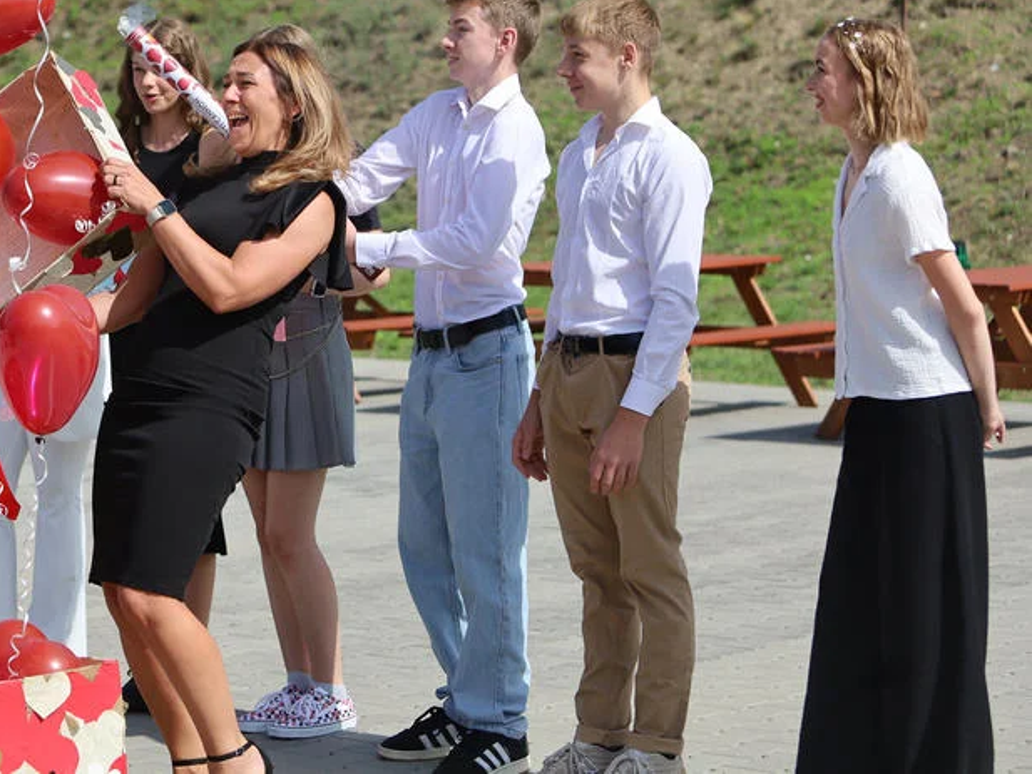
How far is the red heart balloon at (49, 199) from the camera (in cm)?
1011.7
